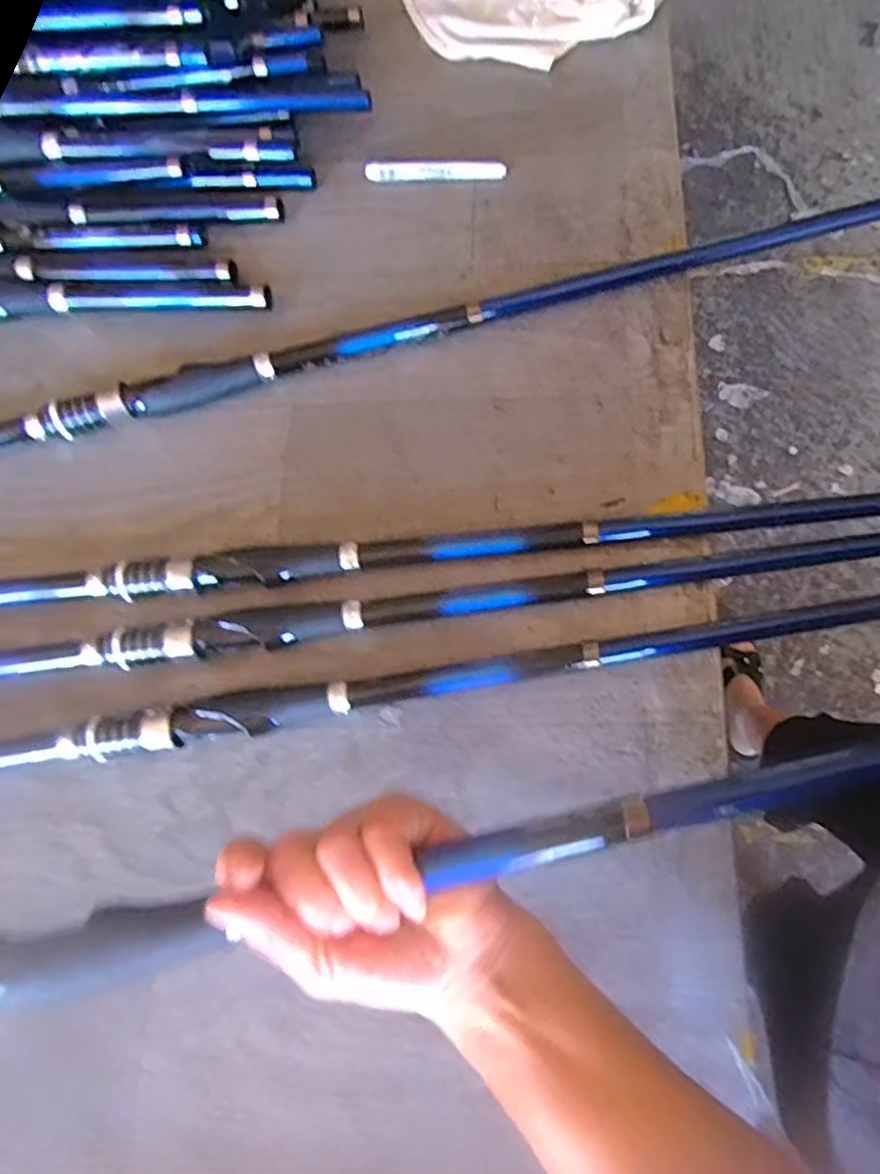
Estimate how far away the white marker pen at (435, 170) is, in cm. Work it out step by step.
Edges: (364, 173), (507, 170)
Real size across the line of sight: about 12.5 cm
Size in the image = sqrt((507 - 364)^2 + (173 - 170)^2) = 143 px
Focal length: about 700 px
Depth = focal length * real size / size in the image = 700 * 12.5 / 143 = 61.2 cm
